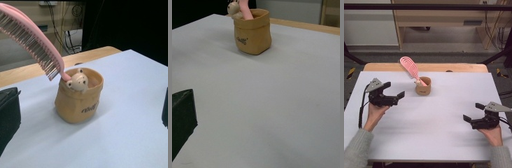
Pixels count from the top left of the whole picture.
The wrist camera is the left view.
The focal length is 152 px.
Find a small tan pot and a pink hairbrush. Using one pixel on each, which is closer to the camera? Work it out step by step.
Small tan pot: at (78, 96), depth ≈ 24.1 cm
Pink hairbrush: at (24, 36), depth ≈ 17.7 cm
Comparison: 17.7 < 24.1
Answer: pink hairbrush
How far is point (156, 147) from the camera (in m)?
0.259
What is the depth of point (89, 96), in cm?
25.0
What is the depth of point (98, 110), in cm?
31.7
